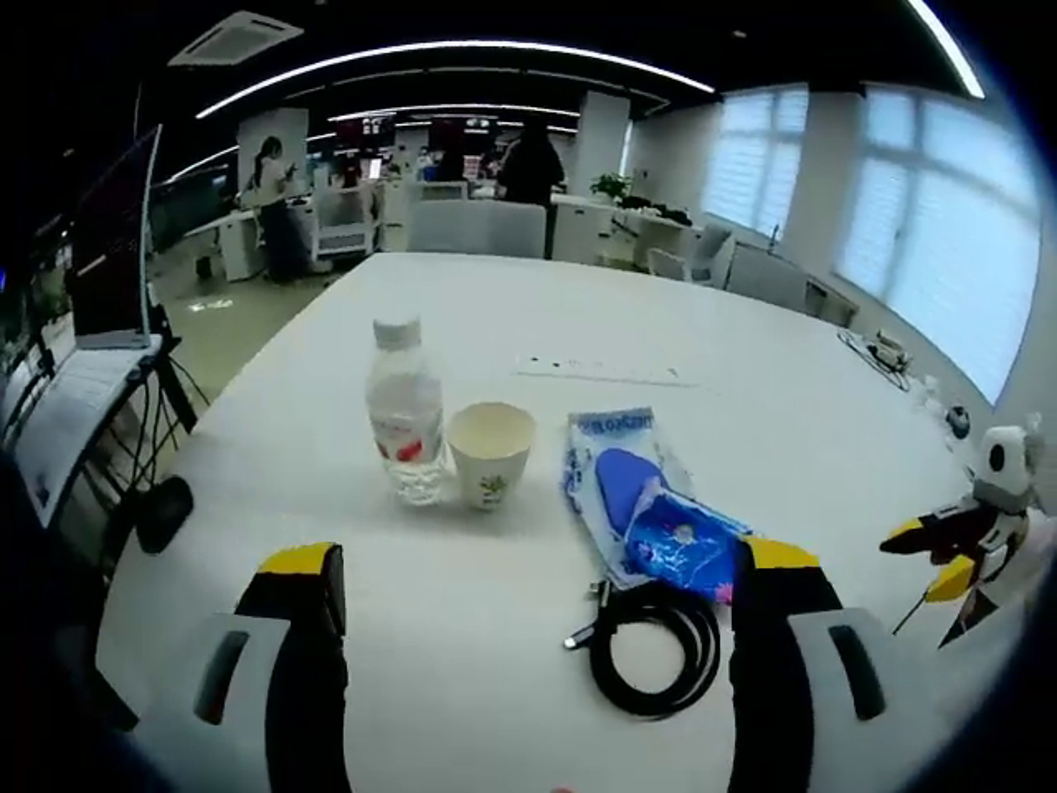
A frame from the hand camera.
If the paper cup and the blue-pad packet at (681, 544) were packed in a box in reverse order from how the photo shows them, which side would the blue-pad packet at (681, 544) be on, right or left? Answer in JSON. Answer: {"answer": "left"}
To push the paper cup closer to the blue-pad packet at (681, 544), which way in the camera image should the gripper shove it, left or right? Answer in JSON. Answer: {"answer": "right"}
